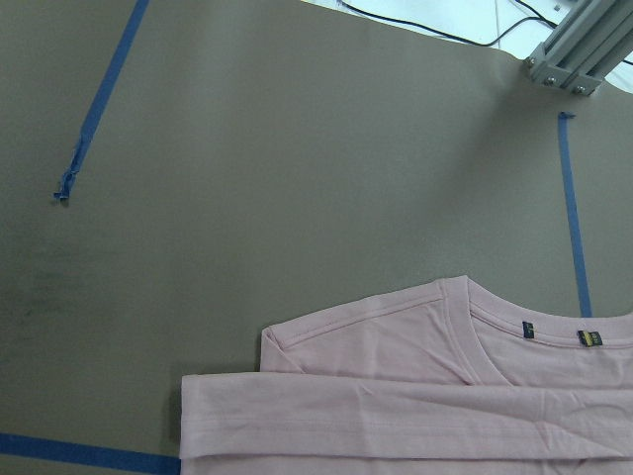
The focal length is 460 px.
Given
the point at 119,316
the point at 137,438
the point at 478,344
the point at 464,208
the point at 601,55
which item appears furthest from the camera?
the point at 601,55

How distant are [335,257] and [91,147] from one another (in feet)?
0.635

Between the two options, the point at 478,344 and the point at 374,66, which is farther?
the point at 374,66

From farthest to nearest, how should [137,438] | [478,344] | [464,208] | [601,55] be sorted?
[601,55]
[464,208]
[478,344]
[137,438]

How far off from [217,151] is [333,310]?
0.149 metres

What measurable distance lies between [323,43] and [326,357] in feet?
0.929

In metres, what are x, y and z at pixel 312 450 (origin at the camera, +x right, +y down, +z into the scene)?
(-0.003, 0.127, 0.278)

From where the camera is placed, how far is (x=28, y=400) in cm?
26.0

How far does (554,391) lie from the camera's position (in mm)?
327

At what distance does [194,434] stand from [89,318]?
0.318 ft

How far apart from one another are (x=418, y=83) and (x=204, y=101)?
196 mm

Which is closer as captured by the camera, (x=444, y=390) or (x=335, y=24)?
(x=444, y=390)

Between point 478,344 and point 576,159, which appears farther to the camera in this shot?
point 576,159

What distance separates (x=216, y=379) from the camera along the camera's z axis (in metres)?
0.281

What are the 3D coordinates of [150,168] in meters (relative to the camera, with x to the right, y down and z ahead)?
(-0.121, -0.052, 0.334)

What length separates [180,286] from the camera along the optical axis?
30.4 cm

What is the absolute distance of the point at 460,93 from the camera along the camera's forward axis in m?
0.432

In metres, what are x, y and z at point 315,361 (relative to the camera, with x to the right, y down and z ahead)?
(-0.001, 0.080, 0.301)

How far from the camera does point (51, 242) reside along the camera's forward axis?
29.9 cm

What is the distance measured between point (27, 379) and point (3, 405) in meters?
0.017

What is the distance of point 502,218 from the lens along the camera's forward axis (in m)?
0.383

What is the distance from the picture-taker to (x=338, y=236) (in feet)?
1.130

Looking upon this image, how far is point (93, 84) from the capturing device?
0.353m
